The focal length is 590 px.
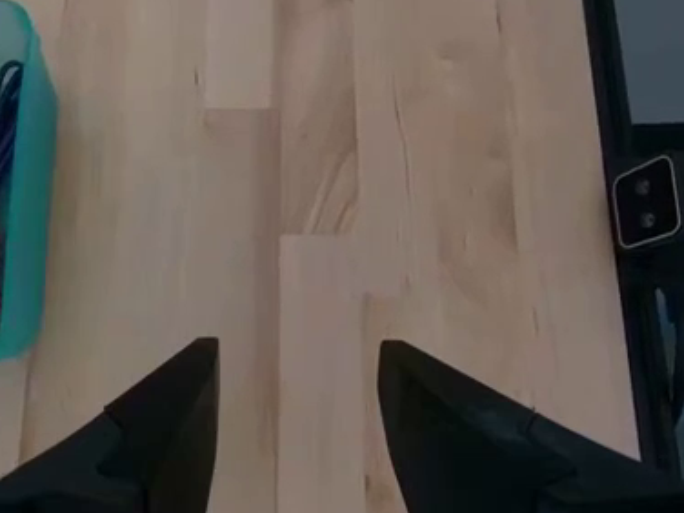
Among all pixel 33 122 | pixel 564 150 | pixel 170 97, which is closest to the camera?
pixel 33 122

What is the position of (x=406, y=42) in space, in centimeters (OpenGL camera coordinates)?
(3.9, 13.6, -38.7)

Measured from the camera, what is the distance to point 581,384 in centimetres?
35.5

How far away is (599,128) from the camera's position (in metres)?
0.395

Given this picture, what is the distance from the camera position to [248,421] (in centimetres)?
31.7

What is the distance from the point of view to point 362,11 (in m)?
0.387

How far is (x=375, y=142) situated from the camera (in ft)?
1.205

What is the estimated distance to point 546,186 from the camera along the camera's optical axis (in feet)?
1.247

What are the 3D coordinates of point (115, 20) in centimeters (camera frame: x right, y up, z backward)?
(-14.3, 14.9, -35.7)

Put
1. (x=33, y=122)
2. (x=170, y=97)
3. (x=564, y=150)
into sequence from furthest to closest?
(x=564, y=150) > (x=170, y=97) > (x=33, y=122)

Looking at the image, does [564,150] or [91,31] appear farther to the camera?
[564,150]

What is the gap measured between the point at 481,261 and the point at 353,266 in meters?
0.076

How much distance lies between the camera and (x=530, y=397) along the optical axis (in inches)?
13.71

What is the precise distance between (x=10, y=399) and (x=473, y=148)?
12.11 inches

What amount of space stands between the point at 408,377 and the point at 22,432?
0.283 meters

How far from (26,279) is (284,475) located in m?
0.177

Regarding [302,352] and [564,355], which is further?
[564,355]

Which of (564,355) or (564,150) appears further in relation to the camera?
(564,150)

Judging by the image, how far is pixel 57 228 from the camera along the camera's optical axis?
12.65 inches

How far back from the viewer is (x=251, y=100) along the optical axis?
0.360 meters

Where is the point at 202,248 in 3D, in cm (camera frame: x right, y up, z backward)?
(-8.1, 0.5, -33.4)

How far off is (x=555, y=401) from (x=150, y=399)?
317 millimetres

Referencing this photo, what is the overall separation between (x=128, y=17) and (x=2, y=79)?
9.1 cm
